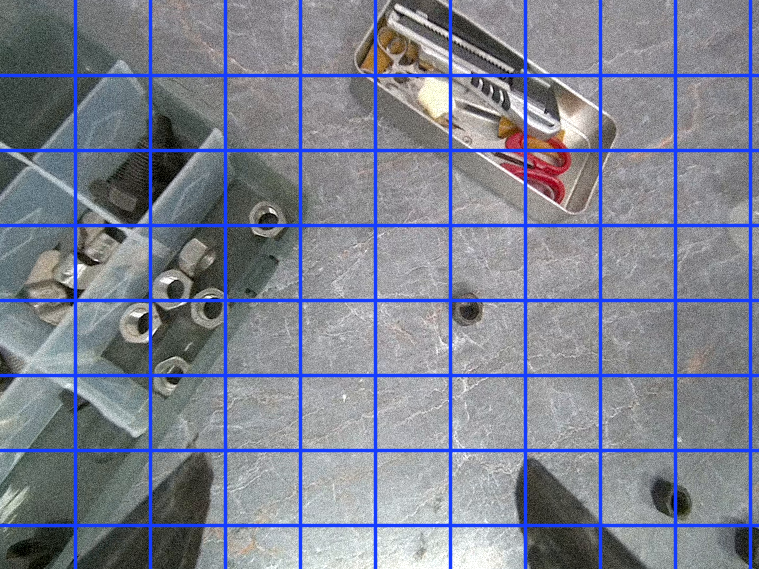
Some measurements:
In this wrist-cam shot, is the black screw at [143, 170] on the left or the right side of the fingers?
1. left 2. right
1
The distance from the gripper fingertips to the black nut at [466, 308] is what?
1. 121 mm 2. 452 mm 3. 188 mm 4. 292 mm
3
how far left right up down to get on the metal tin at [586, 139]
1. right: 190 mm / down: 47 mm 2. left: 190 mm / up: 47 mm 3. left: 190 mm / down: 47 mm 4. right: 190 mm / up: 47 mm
4
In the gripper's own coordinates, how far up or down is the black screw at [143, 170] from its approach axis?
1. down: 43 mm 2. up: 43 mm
2
